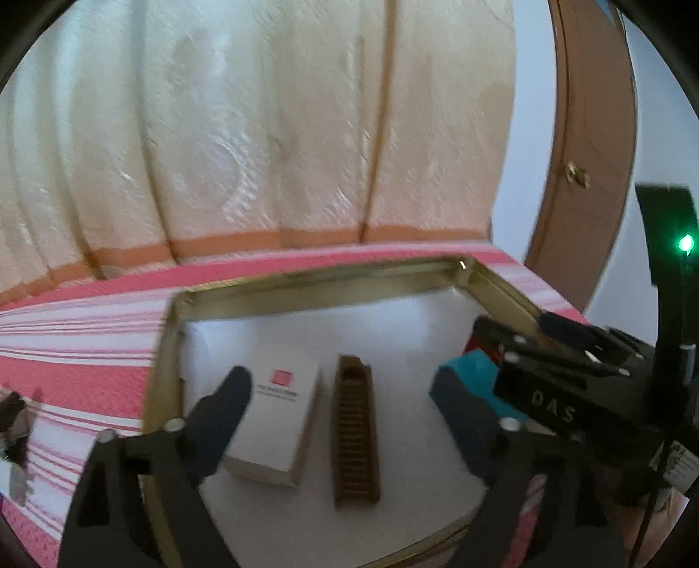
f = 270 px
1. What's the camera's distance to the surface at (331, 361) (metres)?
0.199 metres
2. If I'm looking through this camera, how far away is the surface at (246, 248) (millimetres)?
338 millimetres
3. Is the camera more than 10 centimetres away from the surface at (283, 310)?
Yes
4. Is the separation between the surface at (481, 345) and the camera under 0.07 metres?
No
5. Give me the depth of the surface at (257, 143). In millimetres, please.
256 millimetres
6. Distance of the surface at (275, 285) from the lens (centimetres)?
21.4 centimetres
